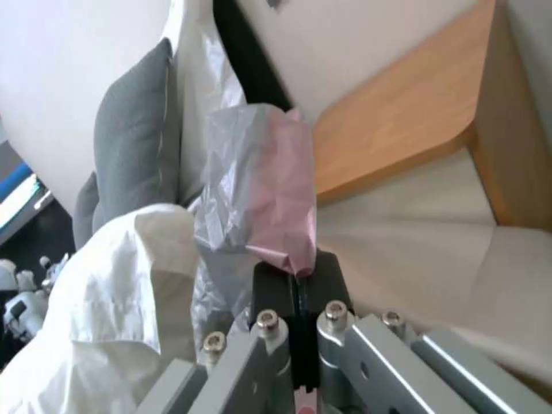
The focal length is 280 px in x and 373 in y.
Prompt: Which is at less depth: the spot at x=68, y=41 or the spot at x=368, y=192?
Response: spot at x=368, y=192

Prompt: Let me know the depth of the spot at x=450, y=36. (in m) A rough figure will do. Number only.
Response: 0.46

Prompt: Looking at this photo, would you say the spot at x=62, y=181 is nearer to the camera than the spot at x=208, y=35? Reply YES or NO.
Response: NO

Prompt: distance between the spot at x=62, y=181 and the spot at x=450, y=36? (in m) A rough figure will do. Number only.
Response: 2.84

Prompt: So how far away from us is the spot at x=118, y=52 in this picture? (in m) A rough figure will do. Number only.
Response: 1.08

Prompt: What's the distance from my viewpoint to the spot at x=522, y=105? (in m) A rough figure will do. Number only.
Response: 0.44

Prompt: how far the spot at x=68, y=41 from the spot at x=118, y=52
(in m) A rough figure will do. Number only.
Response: 0.35

